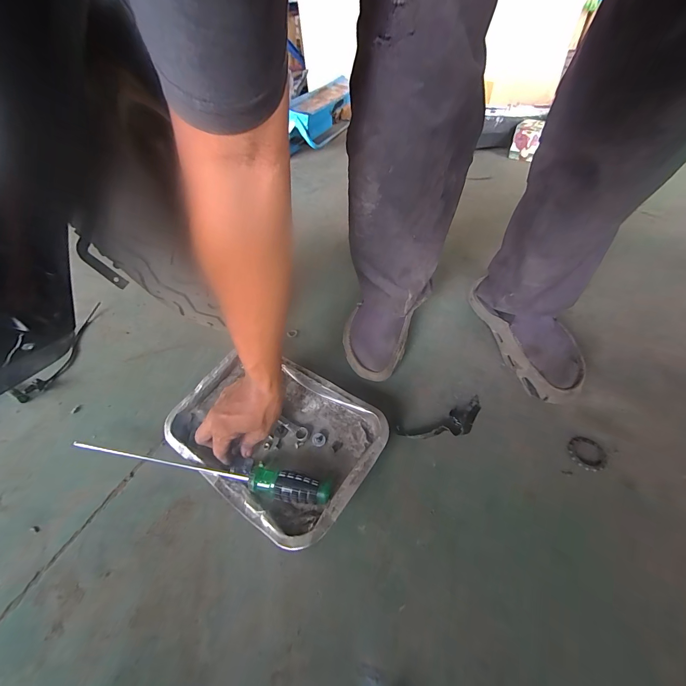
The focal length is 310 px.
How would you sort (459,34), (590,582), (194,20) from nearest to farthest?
1. (194,20)
2. (459,34)
3. (590,582)

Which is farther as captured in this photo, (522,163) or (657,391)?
(522,163)

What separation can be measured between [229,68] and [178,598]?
49.1 centimetres

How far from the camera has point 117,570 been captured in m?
0.375

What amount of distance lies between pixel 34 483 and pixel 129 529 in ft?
0.632

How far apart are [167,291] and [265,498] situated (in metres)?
0.296

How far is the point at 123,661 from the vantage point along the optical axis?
12.50 inches

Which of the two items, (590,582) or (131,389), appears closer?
(590,582)

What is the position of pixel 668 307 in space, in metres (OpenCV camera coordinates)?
(0.624, -0.068, 0.598)

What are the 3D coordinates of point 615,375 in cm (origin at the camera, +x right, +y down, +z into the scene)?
(45.8, 5.5, 52.4)

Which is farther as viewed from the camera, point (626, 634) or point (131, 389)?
point (131, 389)

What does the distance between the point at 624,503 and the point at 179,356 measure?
72.4 cm

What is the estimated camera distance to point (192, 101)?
0.597ft

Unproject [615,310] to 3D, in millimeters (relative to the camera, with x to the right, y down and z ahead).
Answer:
(526, -63, 602)

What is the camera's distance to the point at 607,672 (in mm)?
282

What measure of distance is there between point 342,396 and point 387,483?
13.6cm

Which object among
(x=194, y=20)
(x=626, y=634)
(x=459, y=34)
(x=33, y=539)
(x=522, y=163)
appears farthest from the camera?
(x=522, y=163)

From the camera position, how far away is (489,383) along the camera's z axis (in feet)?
1.671

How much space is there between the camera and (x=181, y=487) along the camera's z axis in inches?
17.04

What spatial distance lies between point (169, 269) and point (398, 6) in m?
0.326

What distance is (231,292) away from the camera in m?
0.288

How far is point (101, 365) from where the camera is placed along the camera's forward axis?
0.604 m

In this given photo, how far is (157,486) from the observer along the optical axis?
0.437 m
